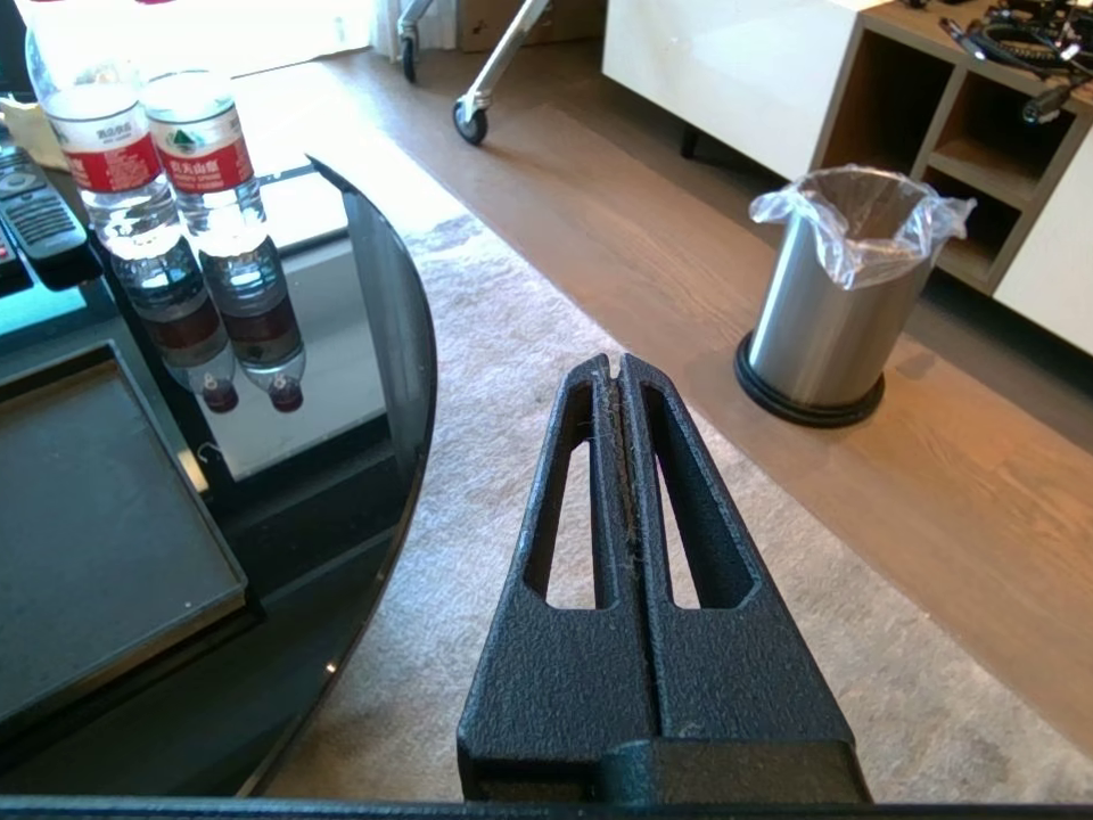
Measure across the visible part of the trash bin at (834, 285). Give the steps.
Real size: about 36.6 cm
Edge pixels: (788, 418), (875, 169)
Size in pixels = sqrt((875 - 788)^2 + (418 - 169)^2) = 264 px
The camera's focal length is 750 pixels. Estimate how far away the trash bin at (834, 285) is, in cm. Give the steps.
Depth = focal length * real size / size in pixels = 750 * 36.6 / 264 = 104.0 cm
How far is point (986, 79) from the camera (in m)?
1.082
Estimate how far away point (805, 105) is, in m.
1.303
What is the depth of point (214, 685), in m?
0.348
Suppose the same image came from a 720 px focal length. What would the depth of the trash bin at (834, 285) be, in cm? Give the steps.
Depth = focal length * real size / size in pixels = 720 * 36.6 / 264 = 99.8 cm
